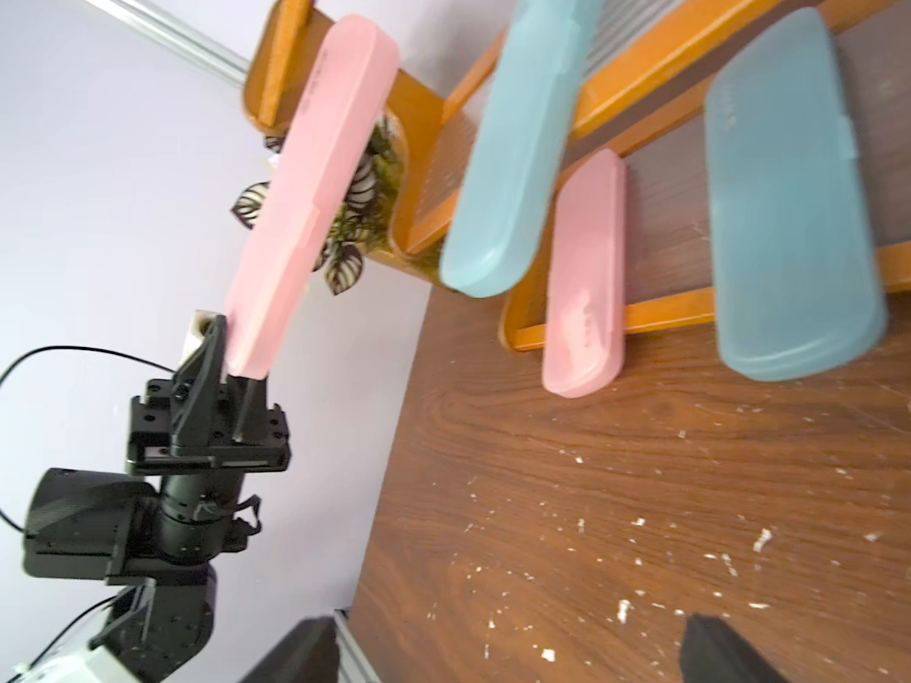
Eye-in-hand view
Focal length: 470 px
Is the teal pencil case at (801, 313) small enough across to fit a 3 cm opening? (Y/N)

N

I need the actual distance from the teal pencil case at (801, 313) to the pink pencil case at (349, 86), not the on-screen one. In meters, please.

Approx. 0.266 m

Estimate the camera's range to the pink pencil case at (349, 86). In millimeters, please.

Approx. 267 mm

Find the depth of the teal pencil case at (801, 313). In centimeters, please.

Approx. 22.9 cm

